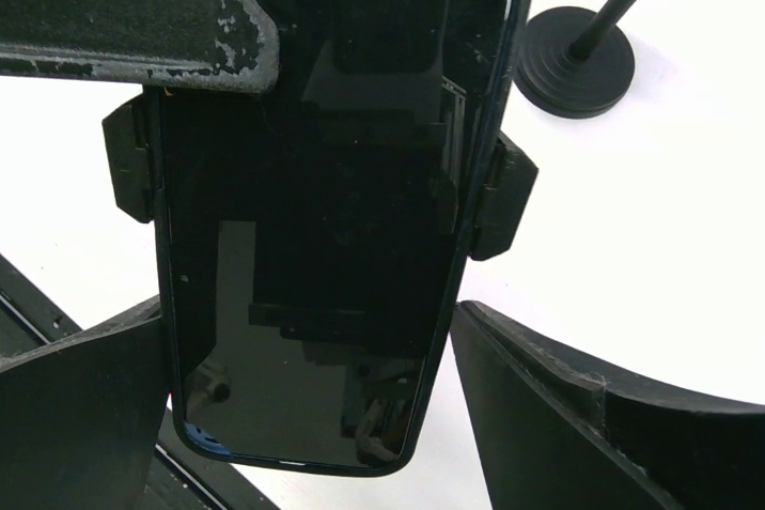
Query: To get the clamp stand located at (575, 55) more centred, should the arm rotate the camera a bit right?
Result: yes
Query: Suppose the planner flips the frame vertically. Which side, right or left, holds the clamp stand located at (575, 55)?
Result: right
